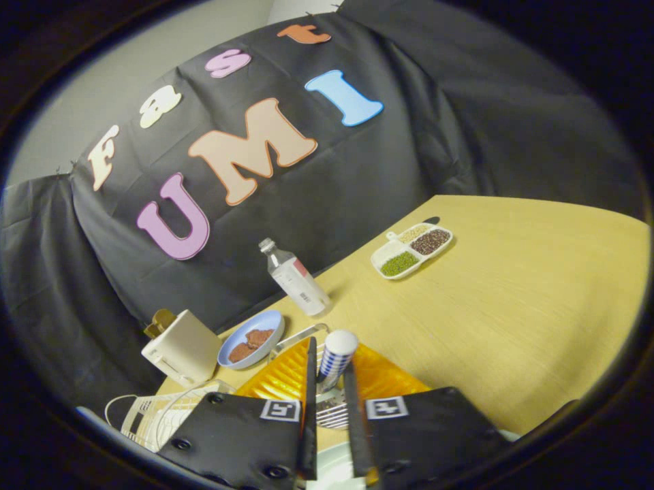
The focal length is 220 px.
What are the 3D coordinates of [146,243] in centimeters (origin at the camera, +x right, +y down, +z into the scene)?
(-70.4, -1.4, 66.2)

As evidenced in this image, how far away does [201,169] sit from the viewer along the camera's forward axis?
649 mm

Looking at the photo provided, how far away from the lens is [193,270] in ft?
2.335

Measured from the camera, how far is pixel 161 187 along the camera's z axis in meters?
0.637

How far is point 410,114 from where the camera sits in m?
0.589

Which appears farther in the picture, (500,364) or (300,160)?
(300,160)

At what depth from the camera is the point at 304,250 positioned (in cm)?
74.4

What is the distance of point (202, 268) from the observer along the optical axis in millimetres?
717

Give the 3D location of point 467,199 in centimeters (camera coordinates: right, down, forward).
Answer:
(36.9, -14.3, 49.4)

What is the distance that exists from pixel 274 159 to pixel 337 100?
32.8cm

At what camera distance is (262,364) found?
0.333 meters

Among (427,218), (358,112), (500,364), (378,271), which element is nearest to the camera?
(500,364)

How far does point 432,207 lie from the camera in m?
0.558

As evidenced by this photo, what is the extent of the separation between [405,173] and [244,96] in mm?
665

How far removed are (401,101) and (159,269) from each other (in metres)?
1.123

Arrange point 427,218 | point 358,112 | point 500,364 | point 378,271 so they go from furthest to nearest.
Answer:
point 358,112, point 427,218, point 378,271, point 500,364

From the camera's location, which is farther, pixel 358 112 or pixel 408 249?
pixel 358 112

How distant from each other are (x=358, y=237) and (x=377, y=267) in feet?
1.081

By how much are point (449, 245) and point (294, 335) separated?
0.339m

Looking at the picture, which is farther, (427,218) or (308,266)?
(308,266)

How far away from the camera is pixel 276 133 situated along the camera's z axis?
65.1 cm

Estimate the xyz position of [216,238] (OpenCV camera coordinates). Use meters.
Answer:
(-0.378, -0.029, 0.704)

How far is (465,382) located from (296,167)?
731 millimetres
